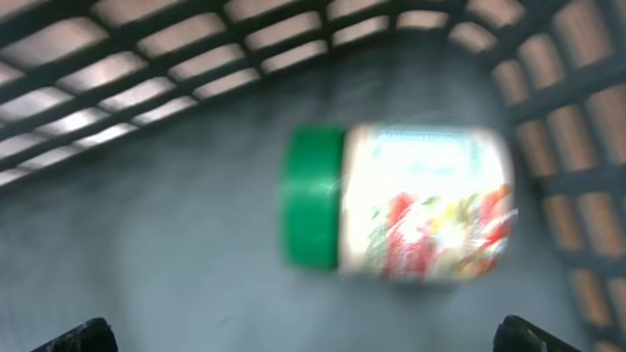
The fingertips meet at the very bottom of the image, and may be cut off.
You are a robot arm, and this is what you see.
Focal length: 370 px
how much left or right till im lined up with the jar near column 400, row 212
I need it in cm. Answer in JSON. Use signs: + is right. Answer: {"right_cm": 4.1}
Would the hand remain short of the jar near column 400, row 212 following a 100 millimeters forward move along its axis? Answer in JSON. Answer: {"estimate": false}
